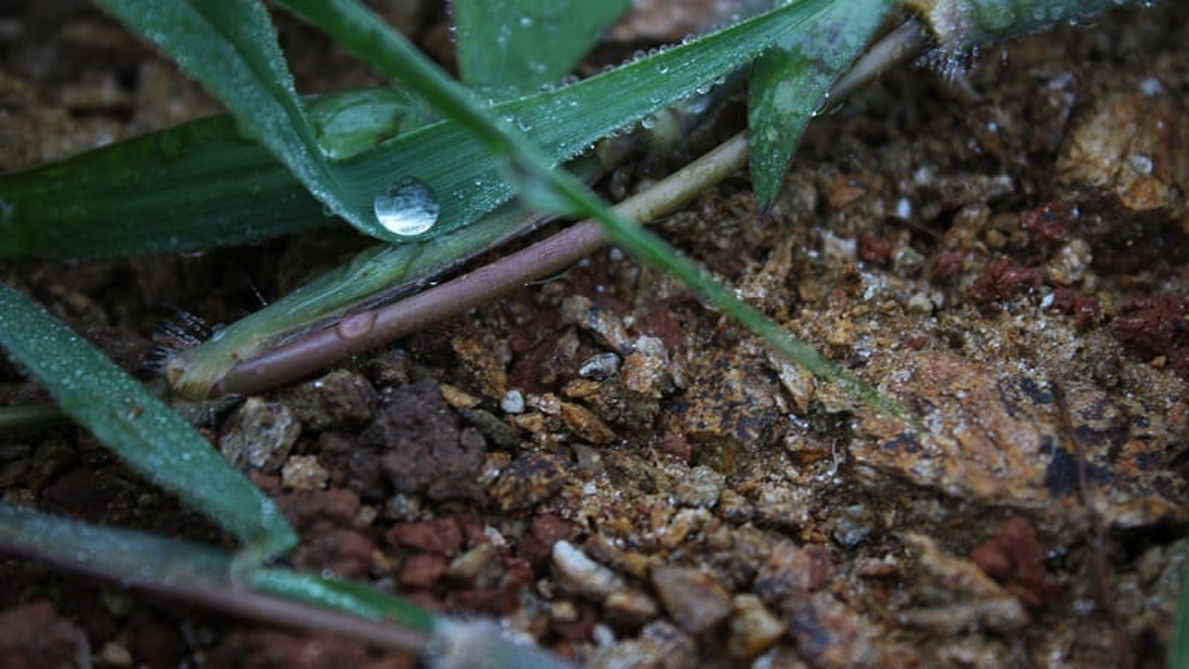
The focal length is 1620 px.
Prompt: How much extra distance from the camera does the surface at 1160,238 have compared with the small pebble seen at 691,598?
Response: 0.023 m

Prompt: If I'm looking through this camera, how far away is the grass sheath seen at 528,259?
Response: 0.112 m

Prompt: The surface at 269,519 — depth?
Response: 0.098 m

Prompt: Distance of the surface at 555,531 from the lens?
Response: 0.103 m

Prompt: Distance of the surface at 1173,501 from camera < 0.2 m?
Response: yes

